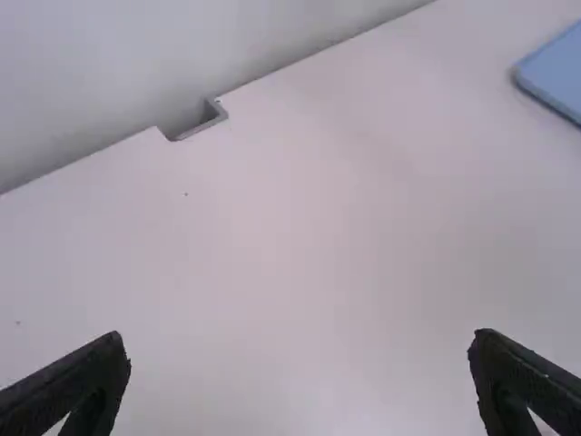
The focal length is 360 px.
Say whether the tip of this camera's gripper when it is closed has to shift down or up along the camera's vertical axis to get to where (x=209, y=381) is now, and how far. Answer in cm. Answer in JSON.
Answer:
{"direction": "down", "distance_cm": 7.2}

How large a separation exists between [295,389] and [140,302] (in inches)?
4.96

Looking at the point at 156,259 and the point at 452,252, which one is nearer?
the point at 156,259

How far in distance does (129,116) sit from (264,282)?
214 millimetres

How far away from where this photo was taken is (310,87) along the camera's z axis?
15.67 inches

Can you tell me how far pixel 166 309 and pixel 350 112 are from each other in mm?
271

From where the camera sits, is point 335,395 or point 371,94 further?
point 371,94

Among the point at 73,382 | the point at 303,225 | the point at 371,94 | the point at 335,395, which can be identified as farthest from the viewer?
the point at 371,94

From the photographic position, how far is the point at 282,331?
0.845ft

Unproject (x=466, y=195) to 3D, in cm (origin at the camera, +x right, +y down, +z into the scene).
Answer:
(16.4, -2.5, 34.4)

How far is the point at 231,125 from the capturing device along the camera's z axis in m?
0.355

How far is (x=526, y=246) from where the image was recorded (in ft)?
1.056

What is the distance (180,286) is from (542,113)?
454 mm

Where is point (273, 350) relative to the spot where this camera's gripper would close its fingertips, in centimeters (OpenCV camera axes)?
(-1.8, 5.6, 15.5)

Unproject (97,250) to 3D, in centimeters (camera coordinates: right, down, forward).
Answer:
(-15.5, 2.2, 27.2)

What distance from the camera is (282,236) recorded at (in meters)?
0.297

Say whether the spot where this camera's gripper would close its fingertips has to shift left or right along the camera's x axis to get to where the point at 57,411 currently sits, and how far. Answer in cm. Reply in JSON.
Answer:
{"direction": "left", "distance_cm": 4.7}

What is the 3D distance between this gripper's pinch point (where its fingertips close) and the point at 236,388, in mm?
165

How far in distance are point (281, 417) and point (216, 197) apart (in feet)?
0.587

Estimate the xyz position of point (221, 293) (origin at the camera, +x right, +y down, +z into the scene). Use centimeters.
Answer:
(-5.7, 5.4, 26.6)

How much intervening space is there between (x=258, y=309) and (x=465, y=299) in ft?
0.550

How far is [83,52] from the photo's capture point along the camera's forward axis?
0.907 ft

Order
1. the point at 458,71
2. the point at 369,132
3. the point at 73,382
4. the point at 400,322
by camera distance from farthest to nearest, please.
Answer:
the point at 458,71
the point at 369,132
the point at 400,322
the point at 73,382

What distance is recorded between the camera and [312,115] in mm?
376

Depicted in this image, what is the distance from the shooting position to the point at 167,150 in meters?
0.329

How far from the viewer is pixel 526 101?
1.424 feet

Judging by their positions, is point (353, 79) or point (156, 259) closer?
point (156, 259)
